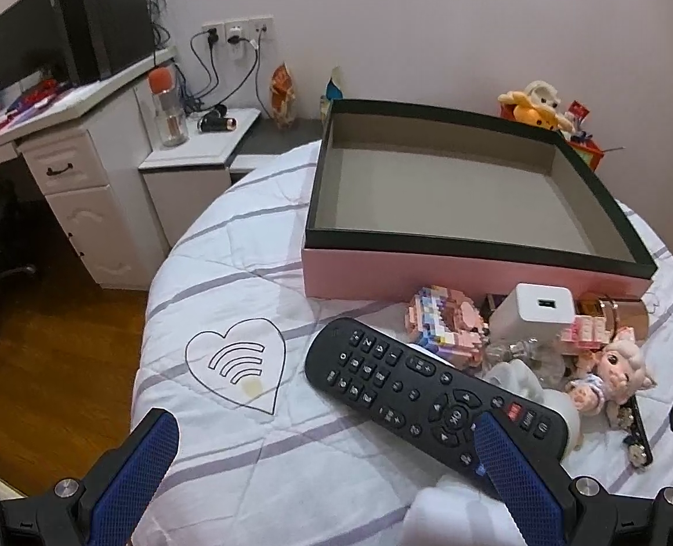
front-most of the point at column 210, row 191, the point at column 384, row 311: point at column 384, row 311
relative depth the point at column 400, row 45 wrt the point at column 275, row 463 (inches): 32.2
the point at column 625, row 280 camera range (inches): 8.4
